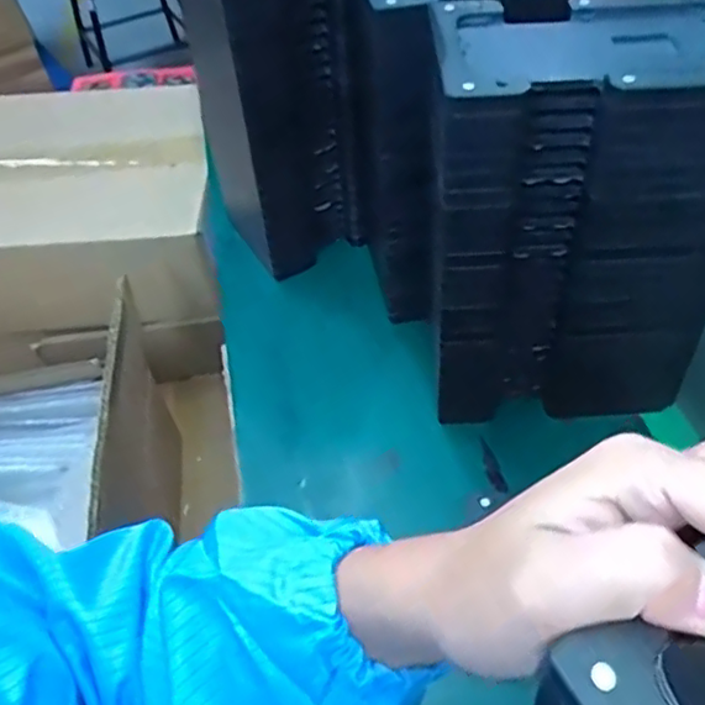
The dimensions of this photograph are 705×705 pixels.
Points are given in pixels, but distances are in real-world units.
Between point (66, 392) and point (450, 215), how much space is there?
512mm

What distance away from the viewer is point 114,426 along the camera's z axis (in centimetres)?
73.9

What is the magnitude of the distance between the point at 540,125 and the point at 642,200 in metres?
0.07

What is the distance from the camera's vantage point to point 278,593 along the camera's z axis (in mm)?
266

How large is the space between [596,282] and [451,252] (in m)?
0.10

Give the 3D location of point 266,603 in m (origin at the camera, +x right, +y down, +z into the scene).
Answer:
(-0.030, 0.088, 0.264)

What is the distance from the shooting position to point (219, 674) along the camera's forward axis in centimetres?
29.3

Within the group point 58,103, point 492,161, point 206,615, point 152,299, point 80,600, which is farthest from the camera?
point 58,103

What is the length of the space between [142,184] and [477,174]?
591mm

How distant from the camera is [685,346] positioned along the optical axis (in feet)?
1.61

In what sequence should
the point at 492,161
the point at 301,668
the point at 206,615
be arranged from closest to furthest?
the point at 301,668 < the point at 206,615 < the point at 492,161

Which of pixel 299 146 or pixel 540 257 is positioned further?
pixel 299 146

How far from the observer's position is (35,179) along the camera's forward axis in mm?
864

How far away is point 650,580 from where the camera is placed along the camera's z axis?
176 millimetres

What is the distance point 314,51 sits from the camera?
1.881 ft

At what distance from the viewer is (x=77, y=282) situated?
2.927ft

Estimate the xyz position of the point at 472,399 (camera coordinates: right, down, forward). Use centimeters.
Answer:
(9.6, 3.7, 56.8)

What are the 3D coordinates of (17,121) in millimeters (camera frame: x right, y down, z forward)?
(-441, -307, 960)

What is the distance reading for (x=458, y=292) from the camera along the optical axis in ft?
1.50

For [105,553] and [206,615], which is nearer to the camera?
[206,615]

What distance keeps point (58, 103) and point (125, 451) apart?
0.50m

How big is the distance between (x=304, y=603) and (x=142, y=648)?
0.10 m
